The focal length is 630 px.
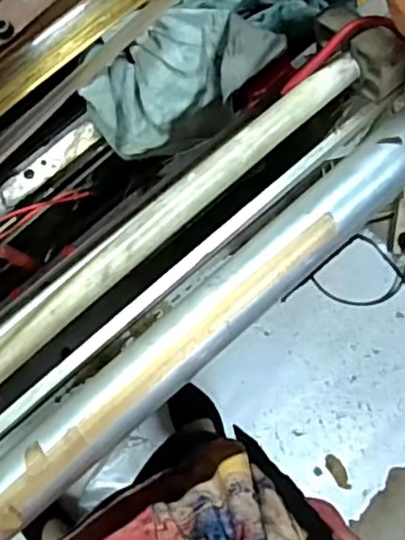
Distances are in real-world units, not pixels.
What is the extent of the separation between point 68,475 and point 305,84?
264mm

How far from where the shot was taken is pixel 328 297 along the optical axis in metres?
1.42

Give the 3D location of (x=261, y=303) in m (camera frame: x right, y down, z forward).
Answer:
(0.034, 0.018, 0.370)

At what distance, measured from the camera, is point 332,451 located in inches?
54.39

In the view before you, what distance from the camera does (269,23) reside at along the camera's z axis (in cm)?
46.7

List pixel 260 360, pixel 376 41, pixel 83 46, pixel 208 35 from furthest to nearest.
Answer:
pixel 260 360 > pixel 208 35 > pixel 376 41 > pixel 83 46

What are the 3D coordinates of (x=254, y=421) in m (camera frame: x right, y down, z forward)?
(0.106, 0.313, 1.377)

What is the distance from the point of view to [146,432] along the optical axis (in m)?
1.37

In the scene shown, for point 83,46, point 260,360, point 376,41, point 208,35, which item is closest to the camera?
point 83,46

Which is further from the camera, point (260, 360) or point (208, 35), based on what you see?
point (260, 360)

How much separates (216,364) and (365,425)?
33.7 centimetres

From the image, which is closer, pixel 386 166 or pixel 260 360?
pixel 386 166

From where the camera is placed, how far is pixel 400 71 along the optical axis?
0.37m

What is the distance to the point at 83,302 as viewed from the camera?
356 millimetres

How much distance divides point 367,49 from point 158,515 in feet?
1.09

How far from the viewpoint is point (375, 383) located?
140.6 cm

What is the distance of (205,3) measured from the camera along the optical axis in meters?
0.46

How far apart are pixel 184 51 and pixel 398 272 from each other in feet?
3.55

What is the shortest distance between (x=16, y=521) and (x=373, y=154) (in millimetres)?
289

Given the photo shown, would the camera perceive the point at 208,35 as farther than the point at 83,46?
Yes

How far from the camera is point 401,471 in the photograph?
1.40 m

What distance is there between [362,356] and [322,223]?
3.585 feet

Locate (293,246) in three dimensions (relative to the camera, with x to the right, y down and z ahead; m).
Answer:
(0.052, -0.015, 0.368)
